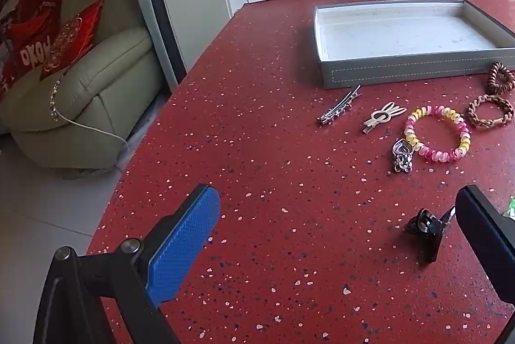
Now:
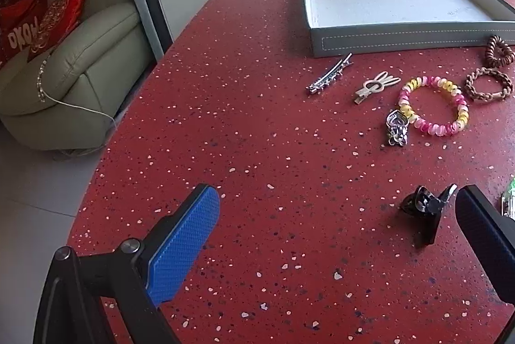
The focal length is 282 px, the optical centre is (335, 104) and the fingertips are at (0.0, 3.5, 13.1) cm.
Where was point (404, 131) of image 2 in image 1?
[409, 159]
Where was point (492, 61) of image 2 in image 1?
[494, 87]
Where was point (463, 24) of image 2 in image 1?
[466, 53]
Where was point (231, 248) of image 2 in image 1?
[247, 266]
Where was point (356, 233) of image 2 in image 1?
[364, 252]
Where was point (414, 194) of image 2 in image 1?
[417, 216]
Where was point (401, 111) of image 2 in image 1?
[406, 140]
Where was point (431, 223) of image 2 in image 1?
[433, 243]
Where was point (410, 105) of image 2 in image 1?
[415, 134]
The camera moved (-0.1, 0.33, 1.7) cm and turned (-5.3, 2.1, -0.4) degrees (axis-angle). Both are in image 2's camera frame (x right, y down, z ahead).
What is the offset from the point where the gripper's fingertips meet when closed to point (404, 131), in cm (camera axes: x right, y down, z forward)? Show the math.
In image 1: (409, 159)
Lens distortion: small
With the camera's turn undone = (409, 159) rotated by (5.3, -2.1, 0.4) degrees = (397, 132)
Shift in x = 397 − 404 = -7 px, too small to triangulate
Depth by eye ≈ 21.4 cm
Right of the camera = (x − centre x) × depth ÷ focal length = (404 − 335) × 21.4 ÷ 282 = 5.2 cm
Down from the camera = (y − centre y) × depth ÷ focal length = (131 − 104) × 21.4 ÷ 282 = 2.0 cm
Offset = (right, down, depth) − fingertips = (5.2, 2.0, 21.4) − (0.0, 3.5, 13.1) = (5.2, -1.5, 8.3) cm
If I closed now, would that point be between the fingertips? no
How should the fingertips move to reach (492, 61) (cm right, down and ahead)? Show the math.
In image 1: (494, 87)
Lens distortion: noticeable, but triangulation still works here
With the camera's turn undone = (494, 87) rotated by (5.3, -2.1, 0.4) degrees = (482, 62)
Shift in x = 482 − 492 = -10 px
Pixels from centre = 482 − 335 = 147 px
Depth = (focal length × move right − pixels from centre × move ahead) ÷ shift = (282 × (-0.1) − 147 × 1.7) ÷ (-10) = (-28.2 − 249.9) ÷ (-10) = -278.1 ÷ (-10) = 27.8 cm
Right of the camera ≈ 17.5 cm
Down from the camera ≈ -4.9 cm
Offset = (right, down, depth) − fingertips = (17.5, -4.9, 27.8) − (0.0, 3.5, 13.1) = (17.5, -8.4, 14.7) cm
If I closed now, would that point be between the fingertips? no
